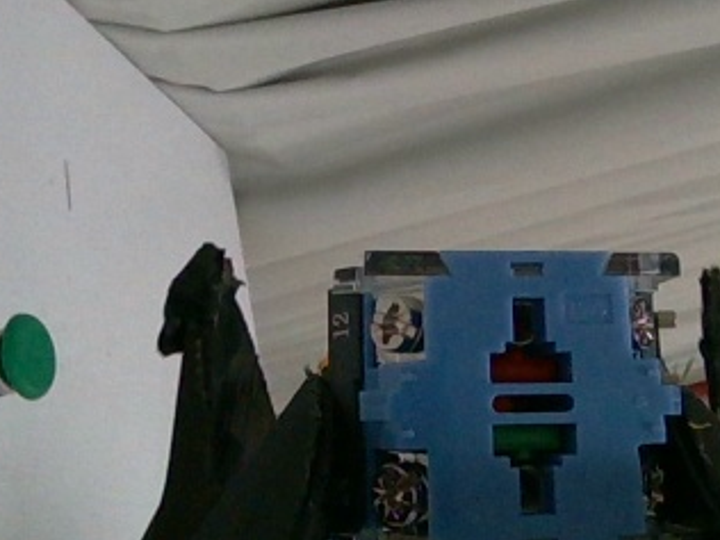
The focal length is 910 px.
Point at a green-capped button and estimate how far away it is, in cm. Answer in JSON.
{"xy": [26, 347], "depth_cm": 39.4}
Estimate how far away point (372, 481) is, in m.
0.088
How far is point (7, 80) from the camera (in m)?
0.568
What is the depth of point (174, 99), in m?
0.819
